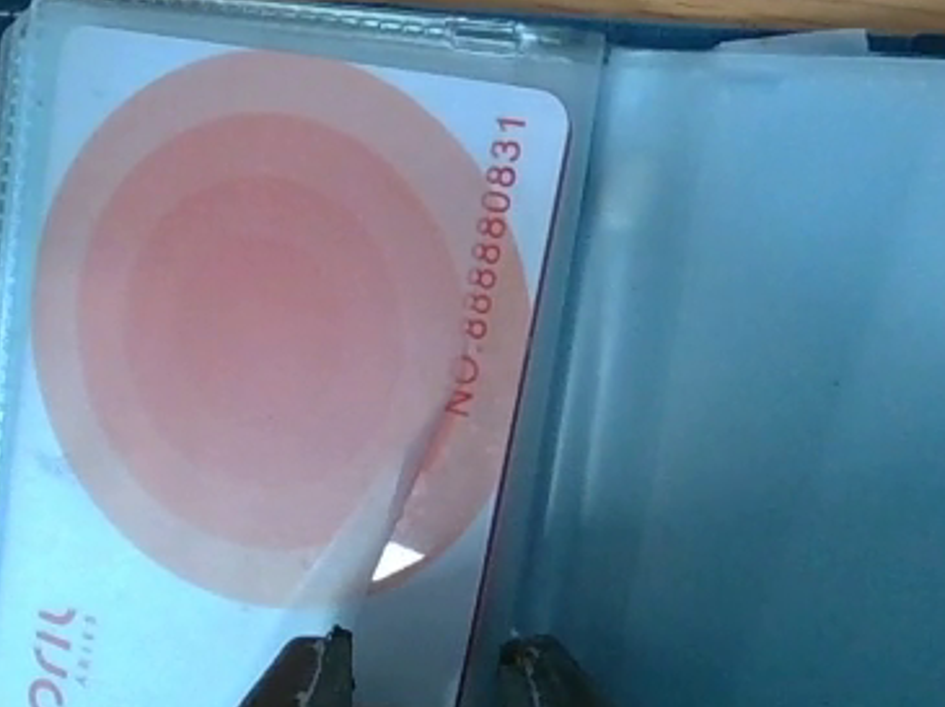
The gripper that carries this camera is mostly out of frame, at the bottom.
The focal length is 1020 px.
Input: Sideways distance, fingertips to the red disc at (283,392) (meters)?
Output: Roughly 0.013 m to the left for the red disc at (283,392).
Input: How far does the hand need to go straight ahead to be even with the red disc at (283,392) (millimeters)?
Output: Approximately 13 mm.
